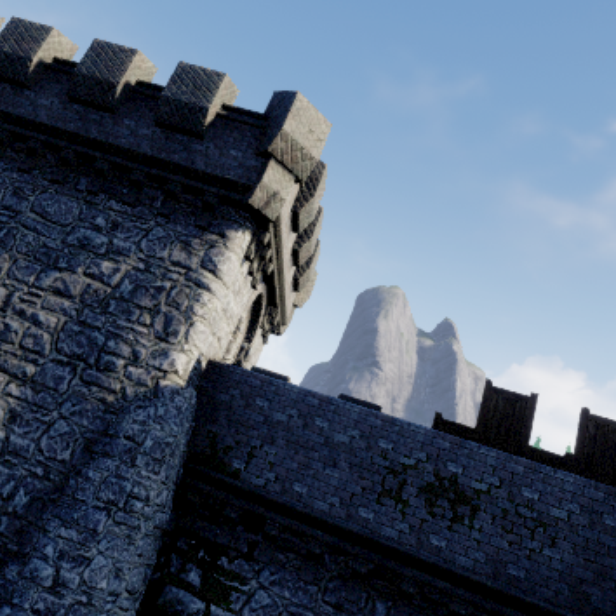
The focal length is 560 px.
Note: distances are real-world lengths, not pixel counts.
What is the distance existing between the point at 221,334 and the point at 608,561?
9.55 m

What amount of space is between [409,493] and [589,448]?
422cm

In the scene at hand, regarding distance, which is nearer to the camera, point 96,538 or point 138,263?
point 96,538

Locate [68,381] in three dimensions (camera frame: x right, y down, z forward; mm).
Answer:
(-5343, 1608, 12156)

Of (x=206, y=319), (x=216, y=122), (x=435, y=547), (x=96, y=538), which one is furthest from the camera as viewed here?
(x=216, y=122)

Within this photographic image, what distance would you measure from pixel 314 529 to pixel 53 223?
9.49 m

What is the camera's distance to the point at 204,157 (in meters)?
13.6

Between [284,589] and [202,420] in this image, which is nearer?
[284,589]

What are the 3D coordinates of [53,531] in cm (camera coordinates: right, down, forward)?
(-500, 432, 1083)

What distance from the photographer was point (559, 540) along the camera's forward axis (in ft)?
37.8

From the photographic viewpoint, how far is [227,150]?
44.7 ft

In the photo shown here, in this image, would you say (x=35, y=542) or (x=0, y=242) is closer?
(x=35, y=542)

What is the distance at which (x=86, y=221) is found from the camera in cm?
1345

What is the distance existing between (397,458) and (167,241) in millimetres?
7305

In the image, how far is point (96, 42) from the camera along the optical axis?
14071 millimetres

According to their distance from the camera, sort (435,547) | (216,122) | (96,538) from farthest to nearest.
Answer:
(216,122)
(435,547)
(96,538)

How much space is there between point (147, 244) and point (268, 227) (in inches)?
121

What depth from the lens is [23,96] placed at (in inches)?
554

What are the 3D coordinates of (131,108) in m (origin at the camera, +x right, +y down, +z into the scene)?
(-4.66, -5.24, 14.01)

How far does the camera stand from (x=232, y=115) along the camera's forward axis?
13.9 metres

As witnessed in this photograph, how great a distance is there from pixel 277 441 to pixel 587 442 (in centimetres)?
691

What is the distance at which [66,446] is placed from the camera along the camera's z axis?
11715mm

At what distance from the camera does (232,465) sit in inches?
509
